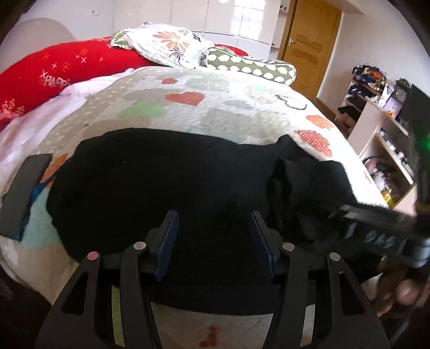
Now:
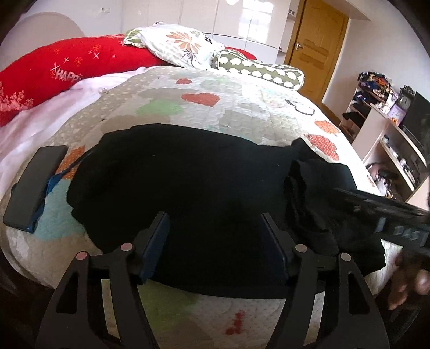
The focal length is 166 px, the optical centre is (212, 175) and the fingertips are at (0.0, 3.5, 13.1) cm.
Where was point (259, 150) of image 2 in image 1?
[241, 150]
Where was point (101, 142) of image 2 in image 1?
[79, 149]
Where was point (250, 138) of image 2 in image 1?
[233, 137]
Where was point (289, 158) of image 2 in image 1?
[273, 157]
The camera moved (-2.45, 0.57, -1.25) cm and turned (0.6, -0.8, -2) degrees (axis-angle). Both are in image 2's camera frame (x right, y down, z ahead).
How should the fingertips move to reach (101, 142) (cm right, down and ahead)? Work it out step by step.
In image 1: (79, 149)
Lens distortion: too large to triangulate
Depth: about 15.8 cm
Right of the camera: about -12.8 cm
Down from the camera: about -3.8 cm
From the fingertips = (right, down, depth) - fingertips = (-12.8, -3.8, 15.8) - (0.0, 3.5, 13.1) = (-12.8, -7.3, 2.7) cm
Is that point where the fingertips would close? no
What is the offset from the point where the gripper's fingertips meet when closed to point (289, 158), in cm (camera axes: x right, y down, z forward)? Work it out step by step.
In image 1: (273, 157)
Lens distortion: too large to triangulate
Depth: about 19.3 cm
Right of the camera: about 9.6 cm
Down from the camera: about -2.1 cm
From the fingertips = (right, down, depth) - fingertips = (9.6, -2.1, 19.3) - (0.0, 3.5, 13.1) = (9.6, -5.6, 6.2) cm
Is that point where the fingertips would close? no
